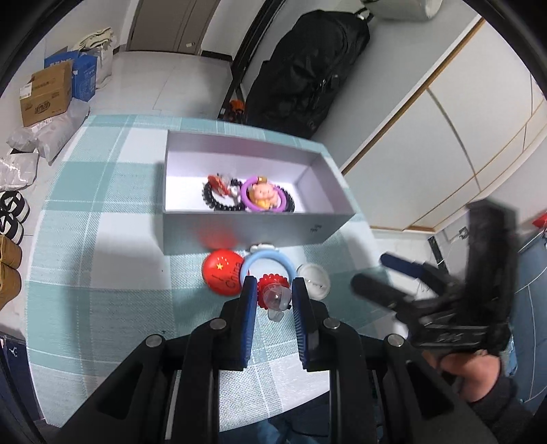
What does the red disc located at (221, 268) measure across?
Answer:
~3.2 centimeters
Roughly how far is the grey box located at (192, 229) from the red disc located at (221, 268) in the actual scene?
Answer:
~4.8 centimeters
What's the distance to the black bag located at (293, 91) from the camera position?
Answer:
~41.5 centimeters
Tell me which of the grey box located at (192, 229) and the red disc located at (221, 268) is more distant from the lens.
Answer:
the red disc
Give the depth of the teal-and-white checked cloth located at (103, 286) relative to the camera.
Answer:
~12.4 centimeters
